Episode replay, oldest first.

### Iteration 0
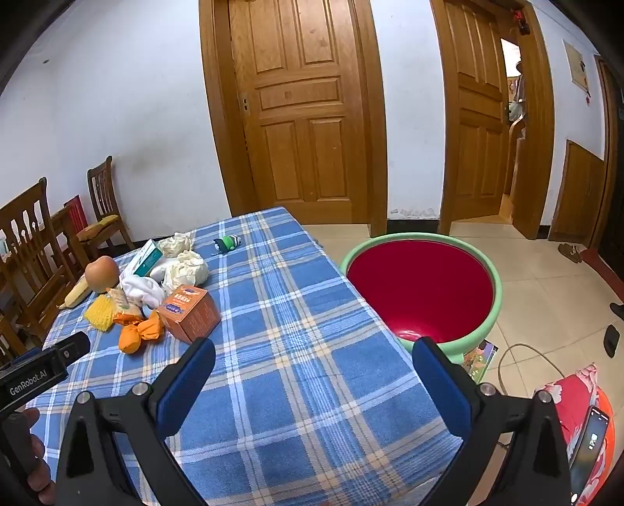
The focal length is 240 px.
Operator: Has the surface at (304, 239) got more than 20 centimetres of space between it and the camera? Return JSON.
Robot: {"estimate": true}
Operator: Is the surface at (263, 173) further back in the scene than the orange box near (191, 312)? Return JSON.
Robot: {"estimate": true}
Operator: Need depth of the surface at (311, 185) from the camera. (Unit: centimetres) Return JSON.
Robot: {"estimate_cm": 154.3}
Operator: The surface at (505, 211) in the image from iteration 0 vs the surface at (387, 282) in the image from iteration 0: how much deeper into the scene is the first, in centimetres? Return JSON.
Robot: {"estimate_cm": 118.9}
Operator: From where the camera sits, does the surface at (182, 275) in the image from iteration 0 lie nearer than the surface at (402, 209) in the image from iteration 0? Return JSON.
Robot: {"estimate": true}

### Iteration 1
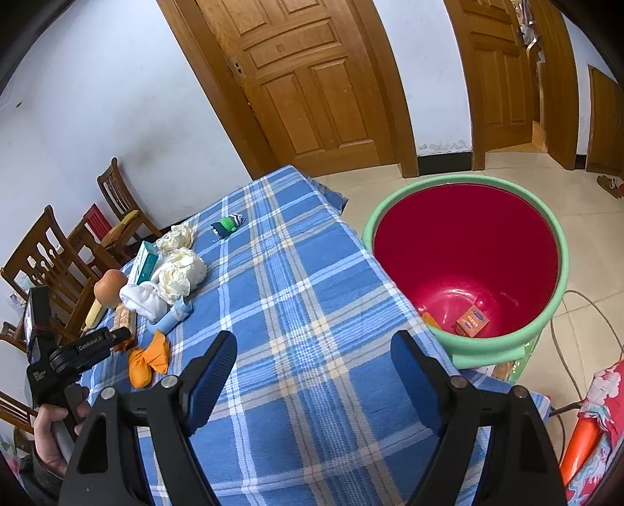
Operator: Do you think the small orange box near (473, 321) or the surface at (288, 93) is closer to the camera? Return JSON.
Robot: {"estimate": "small orange box near (473, 321)"}

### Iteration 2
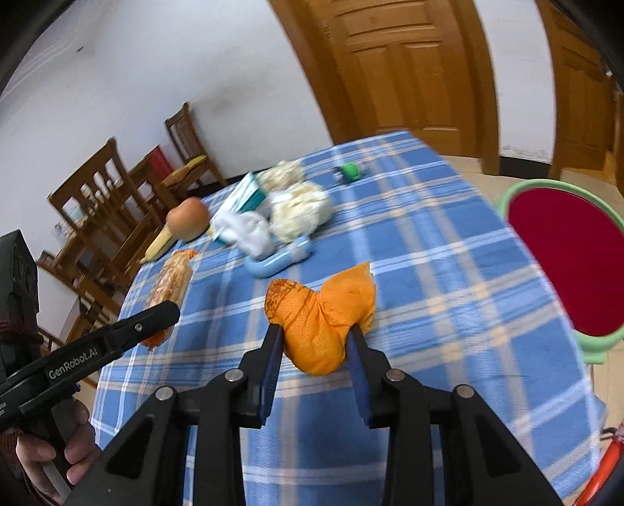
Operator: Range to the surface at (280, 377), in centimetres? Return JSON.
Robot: {"estimate_cm": 16.3}
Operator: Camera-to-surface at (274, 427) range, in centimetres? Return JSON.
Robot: {"estimate_cm": 13.8}
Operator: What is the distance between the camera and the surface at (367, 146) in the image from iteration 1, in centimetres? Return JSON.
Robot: {"estimate_cm": 133.3}
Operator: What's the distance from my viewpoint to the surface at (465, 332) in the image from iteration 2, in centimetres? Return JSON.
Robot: {"estimate_cm": 13.3}

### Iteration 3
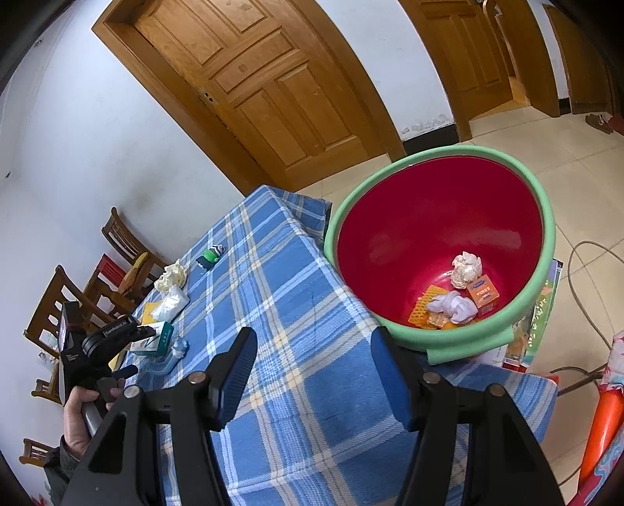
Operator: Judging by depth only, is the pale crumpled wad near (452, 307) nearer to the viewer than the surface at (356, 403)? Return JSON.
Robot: {"estimate": false}

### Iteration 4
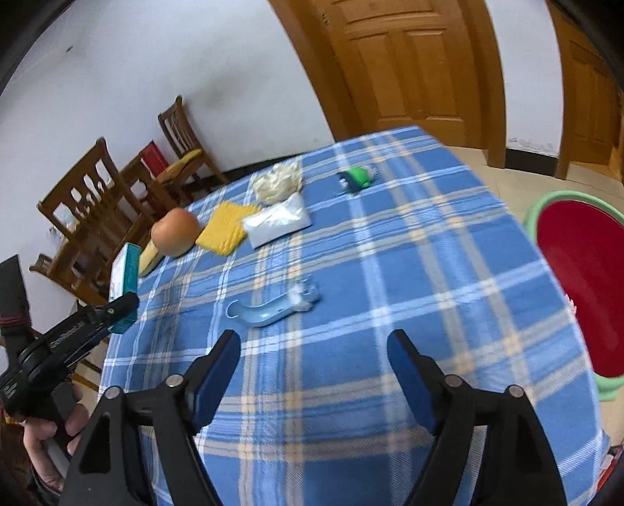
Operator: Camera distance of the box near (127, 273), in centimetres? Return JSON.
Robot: {"estimate_cm": 19.1}
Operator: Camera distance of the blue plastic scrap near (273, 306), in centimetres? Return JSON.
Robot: {"estimate_cm": 19.0}
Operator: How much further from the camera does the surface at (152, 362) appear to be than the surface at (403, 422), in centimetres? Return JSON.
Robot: {"estimate_cm": 10.2}
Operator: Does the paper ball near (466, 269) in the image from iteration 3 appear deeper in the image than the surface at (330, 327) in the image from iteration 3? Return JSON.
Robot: {"estimate": true}
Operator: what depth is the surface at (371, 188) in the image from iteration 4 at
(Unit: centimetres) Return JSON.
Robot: {"estimate_cm": 25.2}
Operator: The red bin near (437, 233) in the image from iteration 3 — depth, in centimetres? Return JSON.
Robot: {"estimate_cm": 34.9}
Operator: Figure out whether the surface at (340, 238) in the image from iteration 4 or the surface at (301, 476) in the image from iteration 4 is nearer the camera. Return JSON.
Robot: {"estimate": "surface at (301, 476) in the image from iteration 4"}
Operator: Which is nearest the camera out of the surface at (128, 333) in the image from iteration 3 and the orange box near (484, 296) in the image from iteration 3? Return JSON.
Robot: {"estimate": "surface at (128, 333) in the image from iteration 3"}
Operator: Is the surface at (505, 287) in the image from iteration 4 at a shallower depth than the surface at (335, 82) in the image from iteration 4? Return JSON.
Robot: {"estimate": true}
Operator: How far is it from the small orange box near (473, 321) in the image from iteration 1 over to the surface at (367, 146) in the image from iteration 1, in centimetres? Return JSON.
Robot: {"estimate_cm": 132.7}
